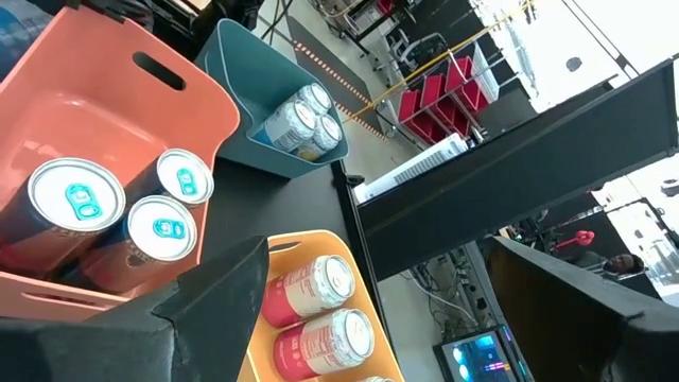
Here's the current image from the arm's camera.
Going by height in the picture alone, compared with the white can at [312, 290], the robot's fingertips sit higher.
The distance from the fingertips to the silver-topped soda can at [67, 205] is 8.0 in.
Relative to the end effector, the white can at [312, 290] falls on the left.
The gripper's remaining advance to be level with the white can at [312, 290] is 9.6 in.
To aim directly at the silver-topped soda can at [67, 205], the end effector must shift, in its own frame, down.
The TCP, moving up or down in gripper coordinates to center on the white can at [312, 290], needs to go 7.7 in down.
